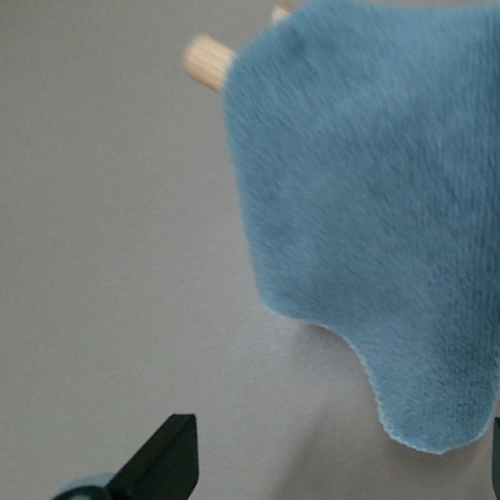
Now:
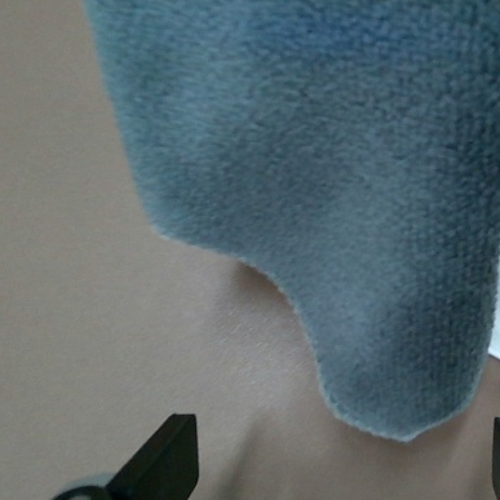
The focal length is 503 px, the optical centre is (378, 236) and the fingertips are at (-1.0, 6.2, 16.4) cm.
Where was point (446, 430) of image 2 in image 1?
[468, 448]
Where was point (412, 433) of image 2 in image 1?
[444, 450]
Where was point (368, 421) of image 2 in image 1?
[414, 442]
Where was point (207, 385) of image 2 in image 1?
[282, 401]
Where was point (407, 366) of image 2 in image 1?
[441, 414]
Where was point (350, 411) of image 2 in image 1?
[401, 435]
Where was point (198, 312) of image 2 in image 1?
[281, 345]
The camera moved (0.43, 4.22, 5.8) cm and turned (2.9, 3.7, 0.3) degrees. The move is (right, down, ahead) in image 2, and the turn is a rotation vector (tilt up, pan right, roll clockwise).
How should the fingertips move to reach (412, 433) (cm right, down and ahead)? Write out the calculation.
Same point in image 1: (444, 450)
Lens distortion: small
Without the rotation = (444, 450) rotated by (-2.9, -3.7, -0.3) degrees = (414, 479)
Parallax in y = 479 - 433 = 46 px
Pixels from centre = 479 - 236 = 243 px
Depth = (focal length × move down - pixels from centre × move ahead) / parallax = (503 × 4.22 - 243 × 5.8) / 46 = (2122.66 - 1409.4) / 46 = 713.26 / 46 = 15.5 cm
Right of the camera = (x - centre x) × depth / focal length = (412 - 378) × 15.5 / 503 = 1.0 cm
Down from the camera = (y - centre y) × depth / focal length = (433 - 236) × 15.5 / 503 = 6.1 cm
Offset = (right, down, depth) - fingertips = (1.0, 6.1, 15.5) - (-1.0, 6.2, 16.4) = (2.0, -0.1, -0.9) cm
Would the fingertips close on that exact spot? maybe
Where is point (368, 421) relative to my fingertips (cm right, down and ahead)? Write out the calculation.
Same point in image 1: (414, 442)
Lens distortion: small
Without the rotation = (414, 442) rotated by (-2.9, -3.7, -0.3) degrees = (383, 472)
Parallax in y = 472 - 421 = 51 px
Pixels from centre = 472 - 236 = 236 px
Depth = (focal length × move down - pixels from centre × move ahead) / parallax = (503 × 4.22 - 236 × 5.8) / 51 = (2122.66 - 1368.8) / 51 = 753.86 / 51 = 14.8 cm
Right of the camera = (x - centre x) × depth / focal length = (368 - 378) × 14.8 / 503 = -0.3 cm
Down from the camera = (y - centre y) × depth / focal length = (421 - 236) × 14.8 / 503 = 5.4 cm
Offset = (right, down, depth) - fingertips = (-0.3, 5.4, 14.8) - (-1.0, 6.2, 16.4) = (0.7, -0.8, -1.6) cm
Would the fingertips close on that exact spot? yes
